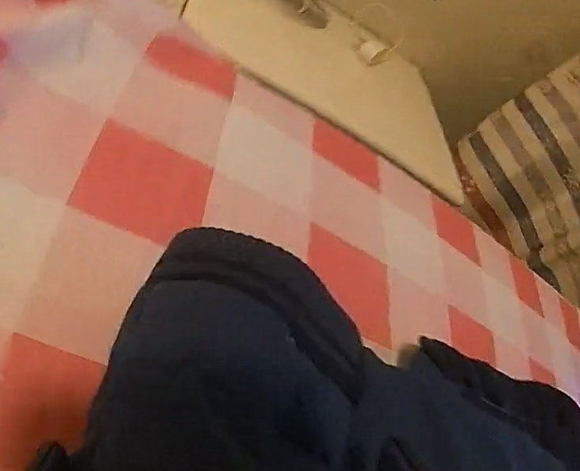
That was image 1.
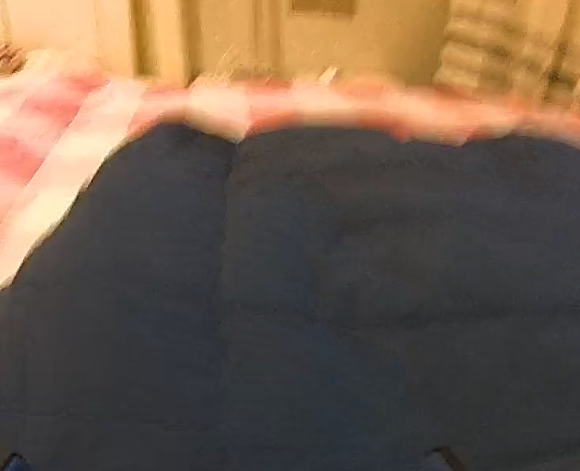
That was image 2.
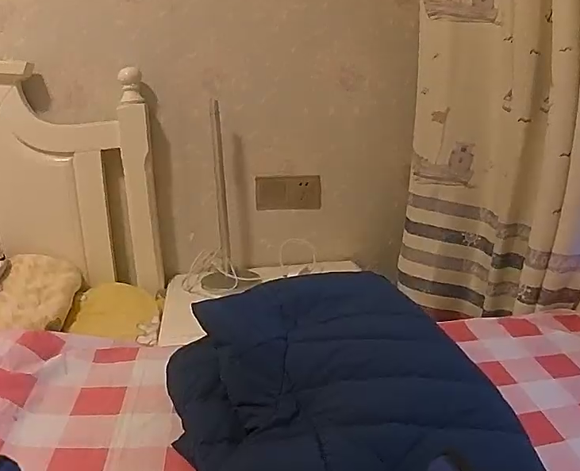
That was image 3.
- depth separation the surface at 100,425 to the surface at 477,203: 584 mm
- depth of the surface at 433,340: 414 mm
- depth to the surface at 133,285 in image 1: 174 mm
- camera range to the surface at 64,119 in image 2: 430 mm
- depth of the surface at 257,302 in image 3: 449 mm
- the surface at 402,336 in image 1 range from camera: 258 mm
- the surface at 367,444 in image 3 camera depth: 280 mm
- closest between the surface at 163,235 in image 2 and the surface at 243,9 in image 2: The surface at 163,235 in image 2
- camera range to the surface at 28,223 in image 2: 287 mm
